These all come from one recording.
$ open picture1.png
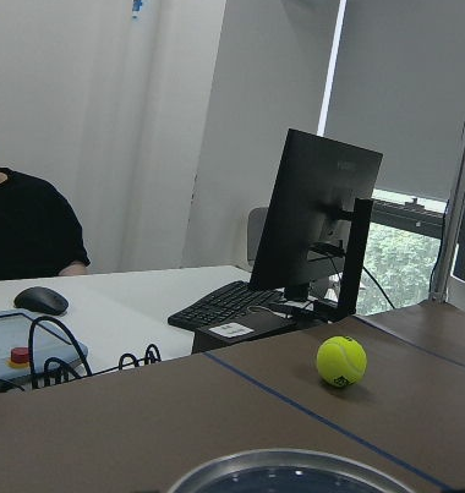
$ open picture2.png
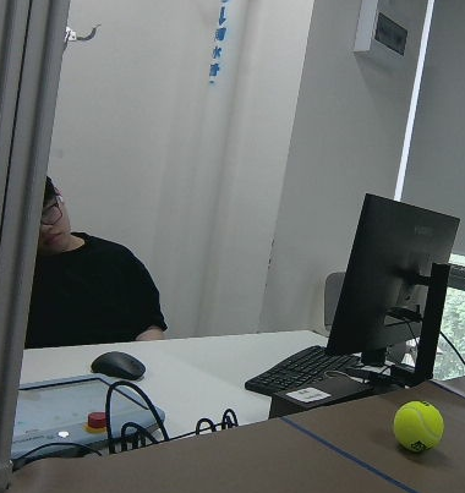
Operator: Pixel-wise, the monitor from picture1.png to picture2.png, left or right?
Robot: right
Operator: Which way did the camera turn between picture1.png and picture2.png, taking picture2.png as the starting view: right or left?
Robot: right
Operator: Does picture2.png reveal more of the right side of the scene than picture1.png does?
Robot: no
